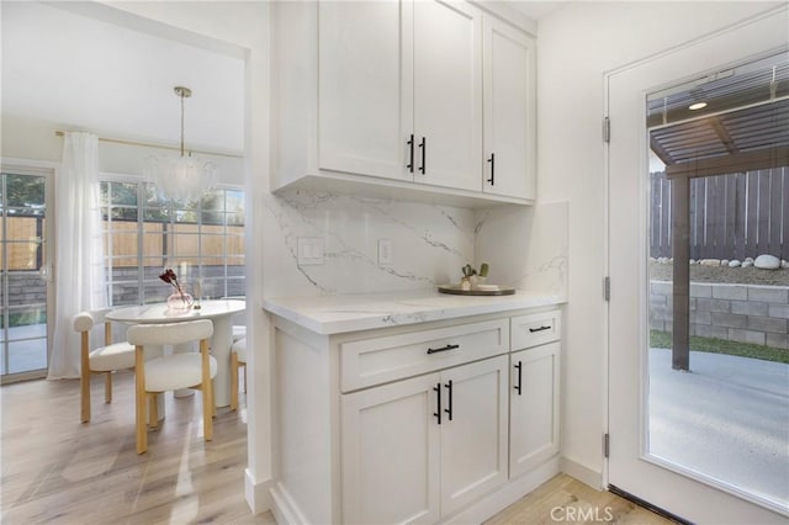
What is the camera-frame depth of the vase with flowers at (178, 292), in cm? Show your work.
Edge pixels: (162, 271), (188, 311)
Actual size across the view ≈ 37.7 cm
Size in the image = sqrt((188 - 162)^2 + (311 - 271)^2) = 48 px
Focal length ≈ 360 px
Distance from the camera = focal length * actual size / size in the image = 360 * 37.7 / 48 = 282.8 cm
